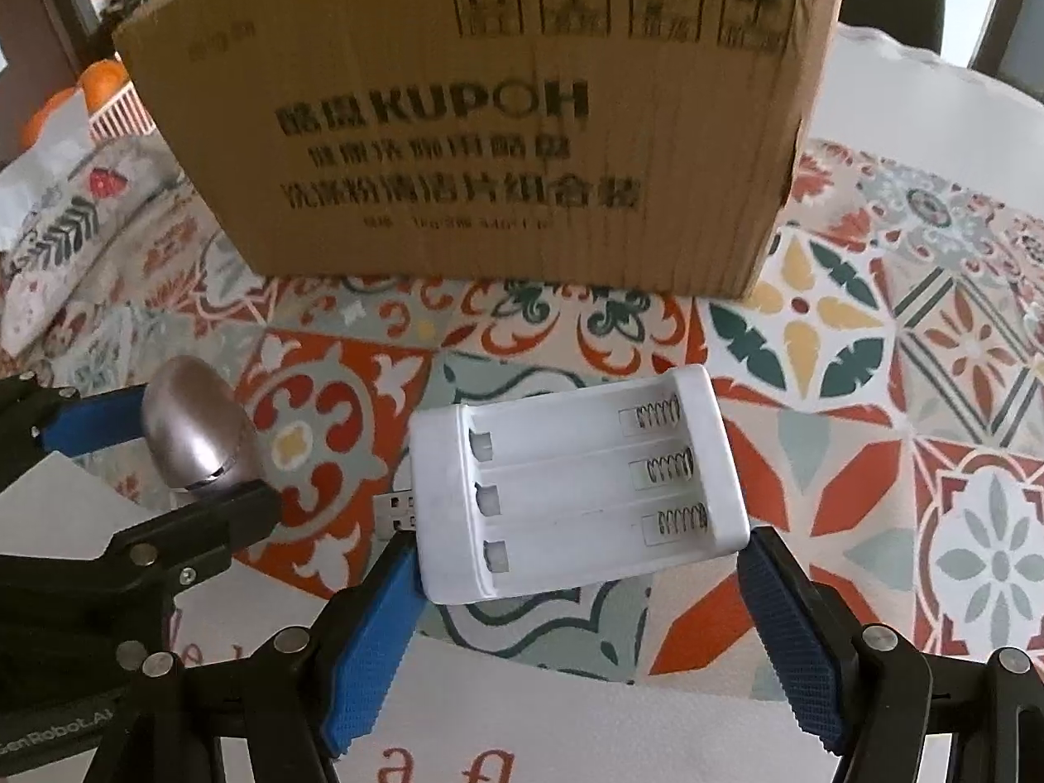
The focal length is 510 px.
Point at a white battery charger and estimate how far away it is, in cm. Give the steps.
Position in the image: (600, 483)
Opposite edges: (414, 512), (732, 459)
Span in the image = √((732 − 414)² + (512 − 459)²) = 322 px
Actual span ≈ 7.2 cm
Depth = focal length × actual span ÷ span in the image = 510 × 7.2 ÷ 322 = 11.4 cm
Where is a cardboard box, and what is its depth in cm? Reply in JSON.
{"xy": [563, 73], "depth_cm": 11.3}
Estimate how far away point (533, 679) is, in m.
0.134
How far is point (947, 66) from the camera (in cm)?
35.0
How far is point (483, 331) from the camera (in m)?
0.190
